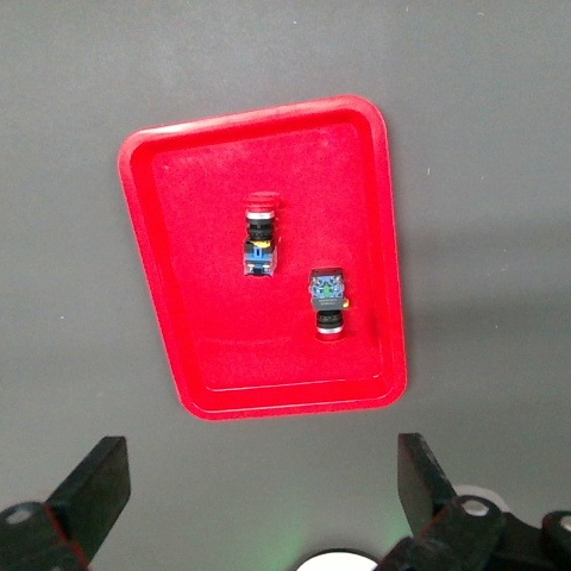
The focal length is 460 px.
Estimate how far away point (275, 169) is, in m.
0.473
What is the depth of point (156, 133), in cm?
45.3
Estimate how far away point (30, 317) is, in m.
0.556
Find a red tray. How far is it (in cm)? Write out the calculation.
Position in the image: (244, 347)
Edges: (246, 113), (297, 412)
Size in the image = sqrt((297 - 246)**2 + (412 - 113)**2) = 303 px
Actual size ~ 32.9 cm
Depth = focal length * actual size / size in the image = 460 * 32.9 / 303 = 49.9 cm
